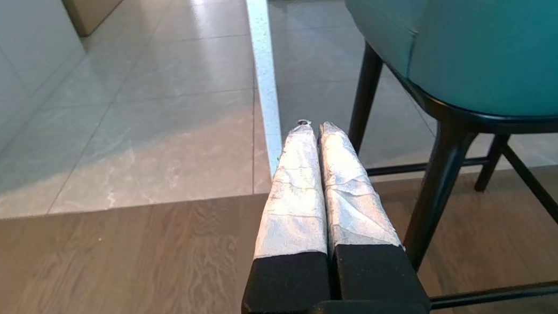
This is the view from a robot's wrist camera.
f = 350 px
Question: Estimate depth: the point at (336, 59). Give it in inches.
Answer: Approximately 62.5 inches.

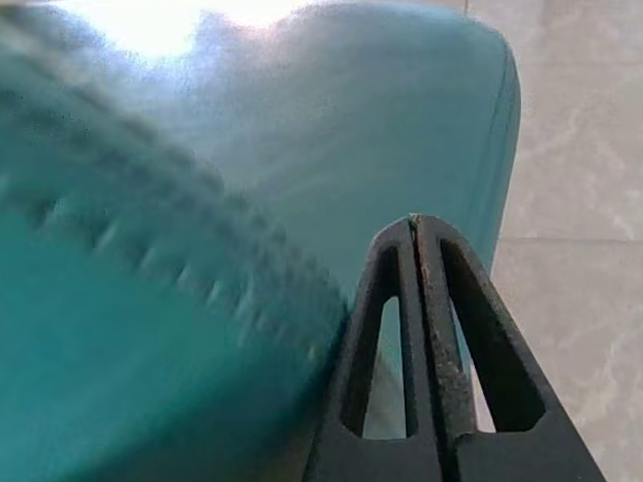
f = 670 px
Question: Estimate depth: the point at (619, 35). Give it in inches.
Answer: Approximately 59.5 inches.

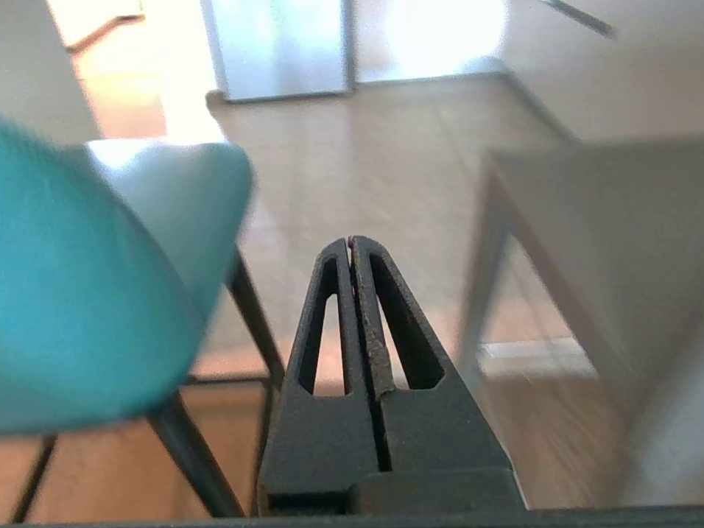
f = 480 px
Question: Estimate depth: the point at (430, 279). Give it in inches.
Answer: Approximately 50.3 inches.

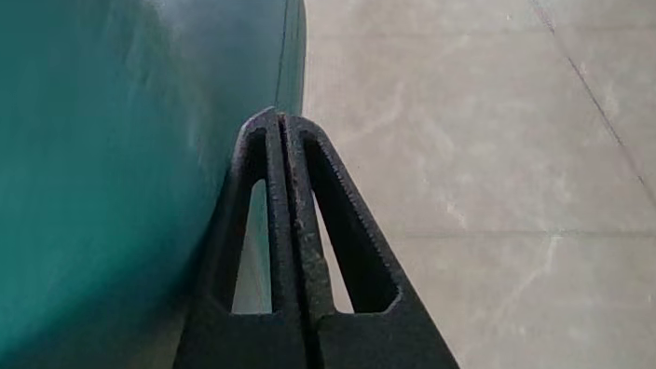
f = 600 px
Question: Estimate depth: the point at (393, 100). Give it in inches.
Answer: Approximately 48.5 inches.

